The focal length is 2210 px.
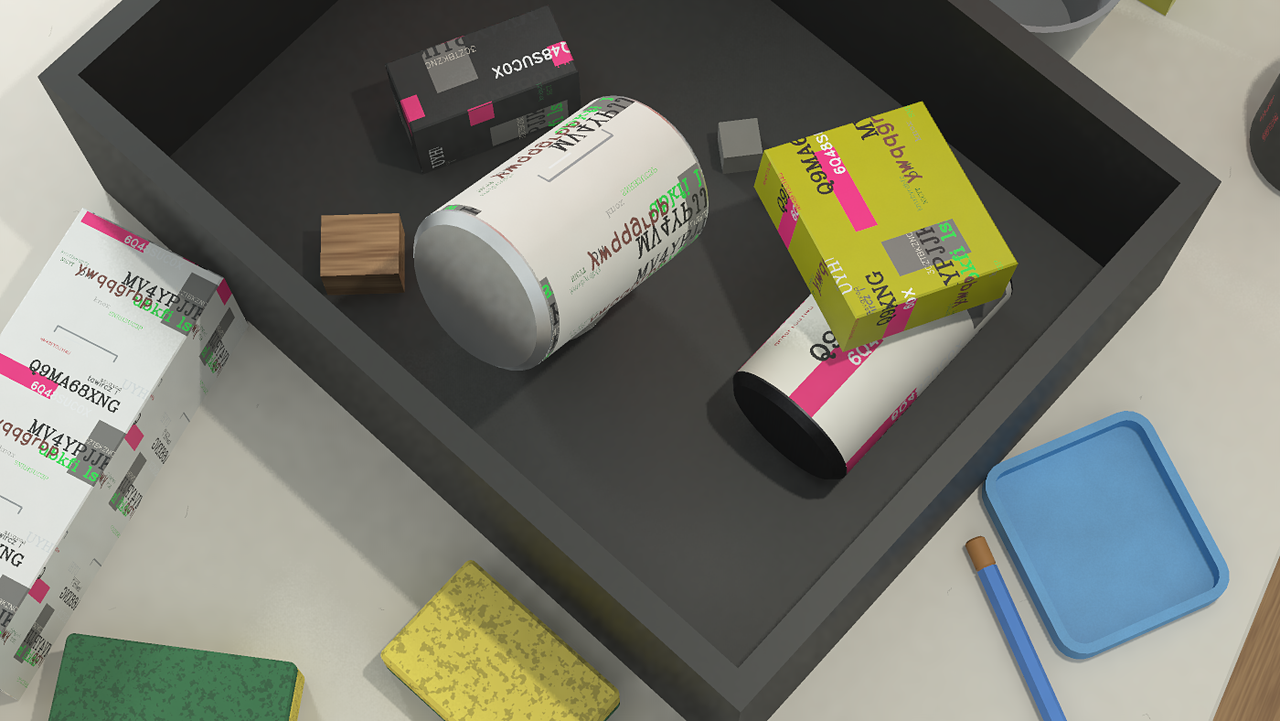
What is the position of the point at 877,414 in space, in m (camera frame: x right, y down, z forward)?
(0.103, 0.024, 0.956)

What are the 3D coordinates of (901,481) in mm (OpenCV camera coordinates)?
(118, 55, 999)

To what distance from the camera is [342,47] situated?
3.520 ft

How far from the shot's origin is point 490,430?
39.71 inches

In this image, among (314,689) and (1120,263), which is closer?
(1120,263)

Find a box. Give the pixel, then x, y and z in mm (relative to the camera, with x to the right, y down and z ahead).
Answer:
(883, 225), at (102, -57, 929)

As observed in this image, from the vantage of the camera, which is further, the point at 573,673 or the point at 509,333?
the point at 573,673

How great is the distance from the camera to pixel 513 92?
1011mm

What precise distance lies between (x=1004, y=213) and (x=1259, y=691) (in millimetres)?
935

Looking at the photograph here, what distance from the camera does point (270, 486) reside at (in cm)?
100.4

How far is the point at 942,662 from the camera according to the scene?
975 mm

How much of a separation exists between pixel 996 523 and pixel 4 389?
439 millimetres

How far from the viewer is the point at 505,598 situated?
96.0 centimetres

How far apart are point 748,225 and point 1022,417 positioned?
0.174m

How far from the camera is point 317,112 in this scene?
1062mm

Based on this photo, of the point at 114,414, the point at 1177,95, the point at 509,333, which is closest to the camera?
the point at 509,333

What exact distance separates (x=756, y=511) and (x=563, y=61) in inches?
8.80

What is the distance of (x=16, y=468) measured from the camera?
94.1 cm
